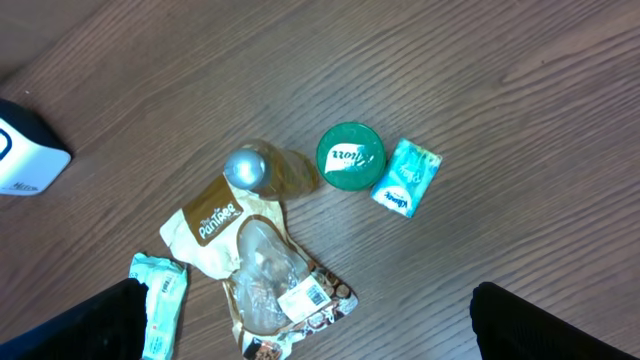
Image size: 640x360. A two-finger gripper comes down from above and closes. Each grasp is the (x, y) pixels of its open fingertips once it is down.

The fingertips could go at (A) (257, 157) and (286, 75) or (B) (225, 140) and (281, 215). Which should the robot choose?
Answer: B

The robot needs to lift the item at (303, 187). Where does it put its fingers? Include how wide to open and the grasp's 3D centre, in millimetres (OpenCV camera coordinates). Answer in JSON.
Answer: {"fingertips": [[263, 206], [269, 130]], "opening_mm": 63, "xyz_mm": [-41, -8, 265]}

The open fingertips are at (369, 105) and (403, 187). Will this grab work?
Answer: No

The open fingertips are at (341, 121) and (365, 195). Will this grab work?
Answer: Yes

